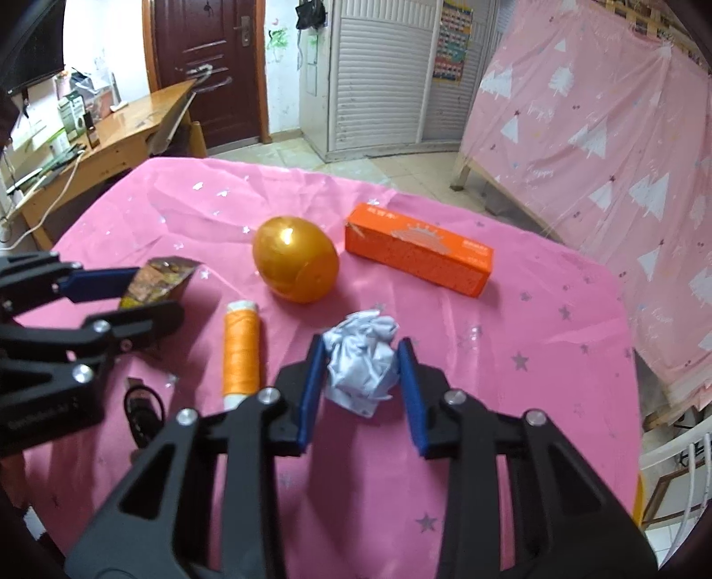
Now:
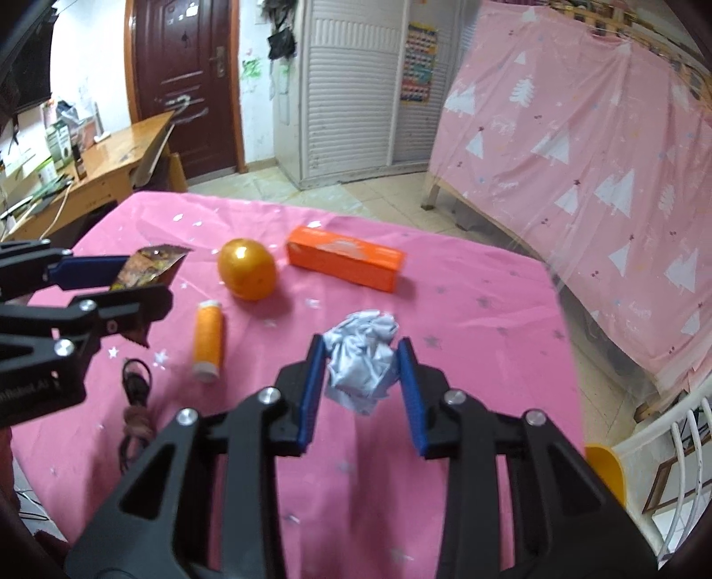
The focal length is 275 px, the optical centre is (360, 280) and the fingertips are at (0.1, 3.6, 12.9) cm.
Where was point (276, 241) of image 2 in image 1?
[325, 221]
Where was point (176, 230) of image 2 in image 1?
[196, 201]
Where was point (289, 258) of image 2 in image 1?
[346, 244]
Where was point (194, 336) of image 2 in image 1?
[224, 350]
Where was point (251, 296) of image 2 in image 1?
[302, 298]
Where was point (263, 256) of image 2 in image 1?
[320, 243]
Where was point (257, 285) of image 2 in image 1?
[314, 283]
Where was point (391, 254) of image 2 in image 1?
[479, 251]
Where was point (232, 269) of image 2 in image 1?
[275, 258]
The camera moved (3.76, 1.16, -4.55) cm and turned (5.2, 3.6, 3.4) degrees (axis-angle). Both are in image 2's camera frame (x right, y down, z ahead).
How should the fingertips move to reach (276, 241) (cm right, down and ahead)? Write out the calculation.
In image 1: (325, 221)
Lens distortion: too large to triangulate
Depth ≈ 24.1 cm
Right of the camera ≈ -7.7 cm
Down from the camera ≈ -3.6 cm
Offset = (right, down, depth) − fingertips = (-7.7, -3.6, 24.1) − (0.1, 3.6, 12.9) = (-7.8, -7.2, 11.2) cm
Is that point where the fingertips would close? no
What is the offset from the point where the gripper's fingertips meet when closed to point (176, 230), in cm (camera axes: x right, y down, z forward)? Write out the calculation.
In image 1: (196, 201)
Lens distortion: too large to triangulate
Depth ≈ 24.7 cm
Right of the camera ≈ -20.1 cm
Down from the camera ≈ -5.5 cm
Offset = (right, down, depth) − fingertips = (-20.1, -5.5, 24.7) − (0.1, 3.6, 12.9) = (-20.2, -9.1, 11.8) cm
Is that point where the fingertips would close? no
